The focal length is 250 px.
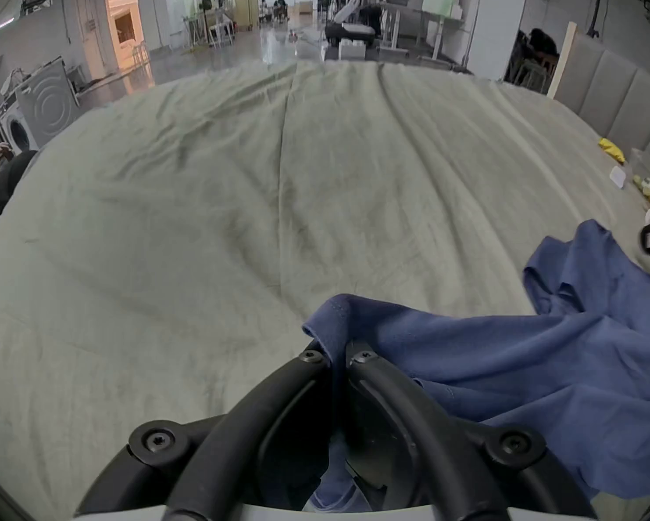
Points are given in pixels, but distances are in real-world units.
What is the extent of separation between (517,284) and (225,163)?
32.1cm

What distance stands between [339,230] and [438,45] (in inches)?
153.85

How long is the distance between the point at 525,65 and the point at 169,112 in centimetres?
383.8

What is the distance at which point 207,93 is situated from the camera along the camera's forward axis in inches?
15.82

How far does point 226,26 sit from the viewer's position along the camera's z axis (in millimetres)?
3299

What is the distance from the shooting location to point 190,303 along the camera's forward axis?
0.17 m

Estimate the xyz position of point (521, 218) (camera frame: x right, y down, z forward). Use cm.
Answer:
(21.7, -4.0, 21.7)

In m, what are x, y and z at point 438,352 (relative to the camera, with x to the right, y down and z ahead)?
(0.070, 0.059, 0.140)

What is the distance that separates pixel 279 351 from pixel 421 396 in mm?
105

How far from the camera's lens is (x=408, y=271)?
0.604 ft

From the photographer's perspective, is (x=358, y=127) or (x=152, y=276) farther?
(x=358, y=127)

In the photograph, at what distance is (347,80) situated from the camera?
420mm

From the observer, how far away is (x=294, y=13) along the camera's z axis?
3867 mm

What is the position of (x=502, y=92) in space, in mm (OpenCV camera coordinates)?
(521, -479, 490)

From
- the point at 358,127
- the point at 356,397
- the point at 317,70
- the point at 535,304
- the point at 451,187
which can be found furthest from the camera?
the point at 317,70

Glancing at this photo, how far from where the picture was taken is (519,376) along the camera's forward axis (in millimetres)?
128

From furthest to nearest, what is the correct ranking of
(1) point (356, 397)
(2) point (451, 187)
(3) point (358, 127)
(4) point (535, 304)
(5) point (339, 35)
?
(5) point (339, 35) > (3) point (358, 127) > (2) point (451, 187) > (4) point (535, 304) > (1) point (356, 397)

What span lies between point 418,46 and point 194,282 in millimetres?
4814

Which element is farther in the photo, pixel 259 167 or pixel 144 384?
pixel 259 167

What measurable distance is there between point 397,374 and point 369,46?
12.520 ft

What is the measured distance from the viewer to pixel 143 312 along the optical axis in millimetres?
161

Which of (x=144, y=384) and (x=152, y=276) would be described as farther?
(x=152, y=276)

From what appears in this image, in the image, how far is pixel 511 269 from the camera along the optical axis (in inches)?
7.21
